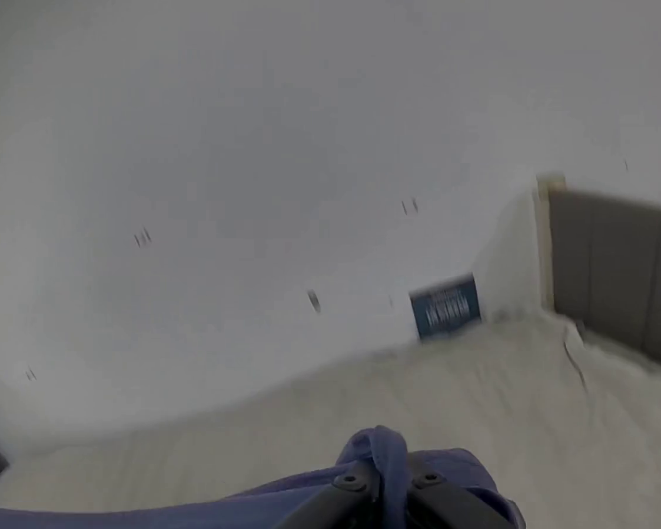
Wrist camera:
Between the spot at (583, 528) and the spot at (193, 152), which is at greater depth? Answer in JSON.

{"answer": "spot at (193, 152)"}

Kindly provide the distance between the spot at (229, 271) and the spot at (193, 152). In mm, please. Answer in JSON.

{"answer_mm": 276}

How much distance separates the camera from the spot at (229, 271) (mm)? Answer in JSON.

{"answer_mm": 746}

